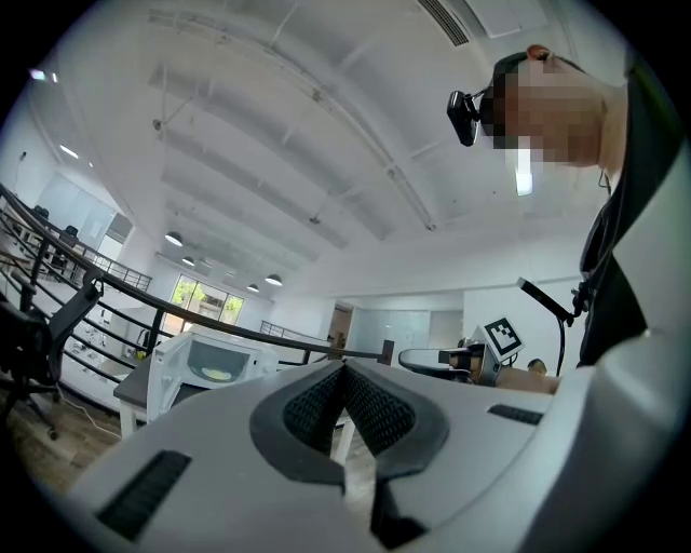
1. Please report the distance between the lens and pixel (447, 321).
A: 11.73 m B: 6.98 m C: 4.15 m D: 2.47 m
C
2. Estimate the distance from the camera to pixel (437, 261).
A: 4.67 m B: 2.92 m
B
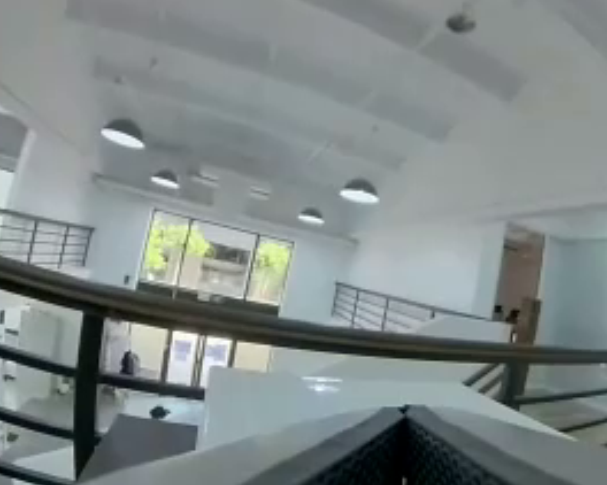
3. Please report the distance between the lens and pixel (348, 31).
A: 1.66 m B: 3.64 m
B
4. Estimate the distance from the camera to pixel (378, 251).
A: 4.90 m B: 6.95 m
B
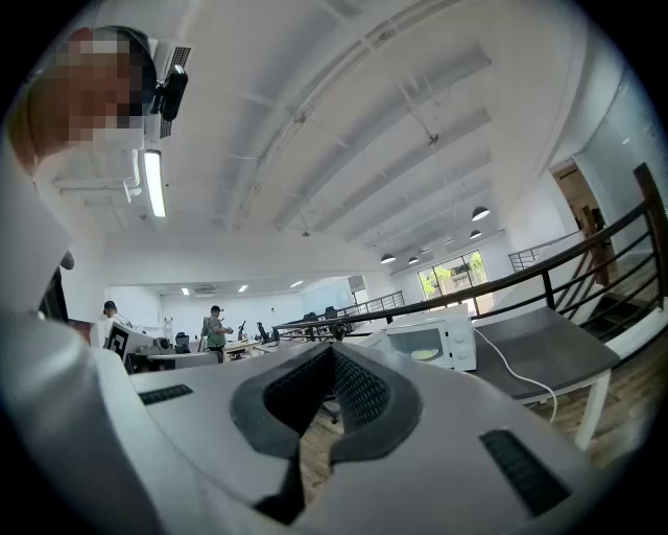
5. Please report the distance between the lens and pixel (336, 216).
A: 1.16 m B: 2.36 m C: 0.57 m D: 4.80 m
D
6. Estimate the distance from the camera to pixel (402, 207).
A: 4.83 m B: 3.13 m
A
